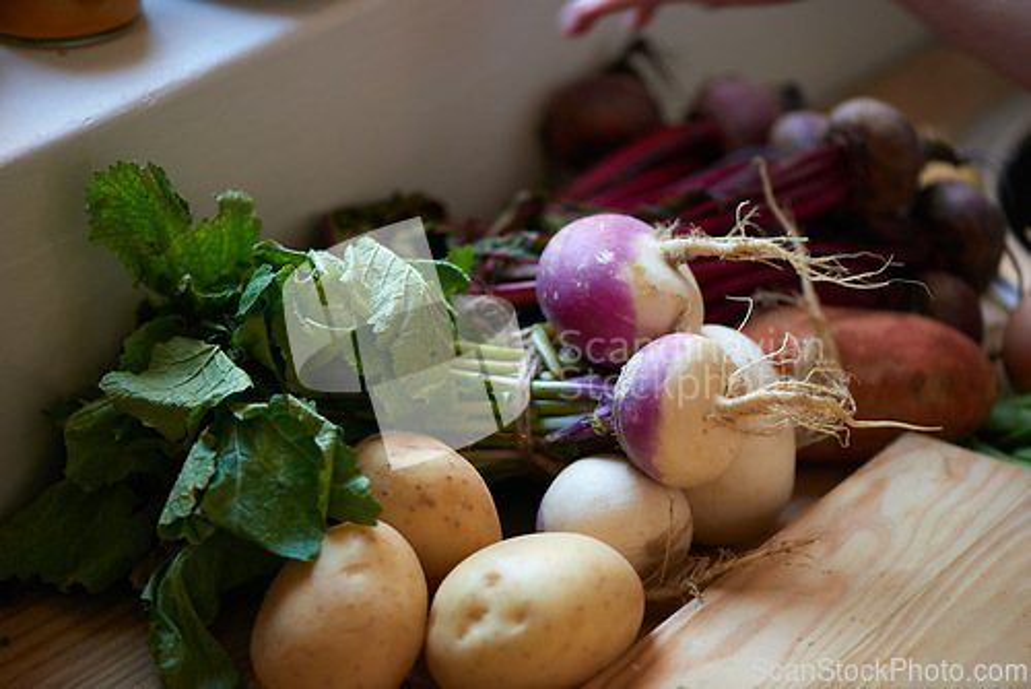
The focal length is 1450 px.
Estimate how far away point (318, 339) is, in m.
0.528
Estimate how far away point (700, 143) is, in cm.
77.6
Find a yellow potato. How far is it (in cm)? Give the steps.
Position in the image: (429, 498)
Endpoints: (374, 436), (477, 549)
Apparent span = sqrt((477 - 374)^2 + (549 - 436)^2) = 153 px
True span ≈ 5.6 cm
Distance from the camera = focal length * true span / apparent span = 1450 * 5.6 / 153 = 53.1 cm
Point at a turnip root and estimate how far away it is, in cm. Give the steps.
Position in the image: (644, 279)
Endpoints: (541, 296), (867, 275)
Apparent span = sqrt((867 - 541)^2 + (296 - 275)^2) = 327 px
True span ≈ 12.5 cm
Distance from the camera = focal length * true span / apparent span = 1450 * 12.5 / 327 = 55.4 cm
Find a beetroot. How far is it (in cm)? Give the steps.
Position in the image: (879, 153)
Endpoints: (856, 97), (904, 209)
Apparent span = sqrt((904 - 856)^2 + (209 - 97)^2) = 122 px
True span ≈ 5.8 cm
Distance from the camera = focal length * true span / apparent span = 1450 * 5.8 / 122 = 68.9 cm
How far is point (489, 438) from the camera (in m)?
0.570
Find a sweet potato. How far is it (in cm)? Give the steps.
Position in the image: (893, 374)
Endpoints: (745, 329), (992, 403)
Apparent span = sqrt((992 - 745)^2 + (403 - 329)^2) = 258 px
True span ≈ 11.3 cm
Distance from the camera = focal length * true span / apparent span = 1450 * 11.3 / 258 = 63.5 cm
